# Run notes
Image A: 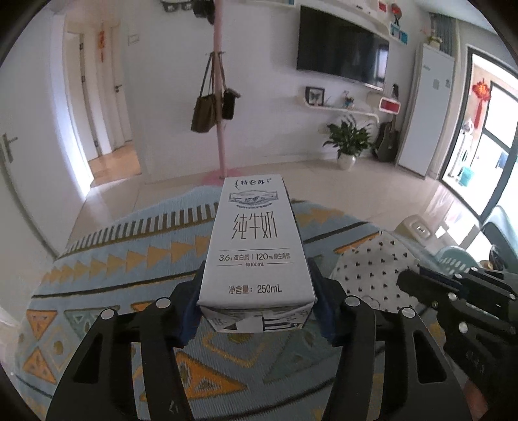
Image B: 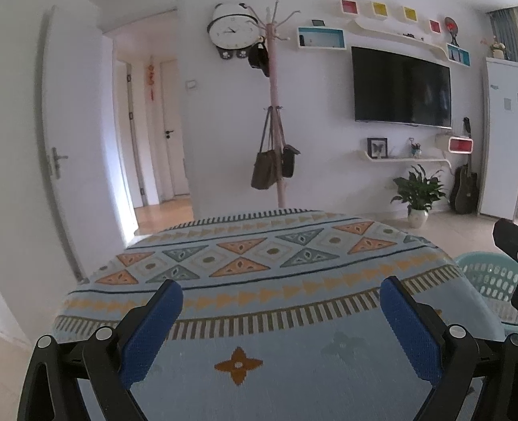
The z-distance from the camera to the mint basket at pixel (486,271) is 0.377 m.
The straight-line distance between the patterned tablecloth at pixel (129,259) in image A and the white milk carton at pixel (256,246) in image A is 0.153 m.
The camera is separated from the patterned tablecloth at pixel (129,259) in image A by 0.176 m.
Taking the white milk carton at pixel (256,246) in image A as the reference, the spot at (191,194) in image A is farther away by 0.141 m.
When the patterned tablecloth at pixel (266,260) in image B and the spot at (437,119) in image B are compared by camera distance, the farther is the spot at (437,119) in image B.
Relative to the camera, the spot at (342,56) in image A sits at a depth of 1.200 m.
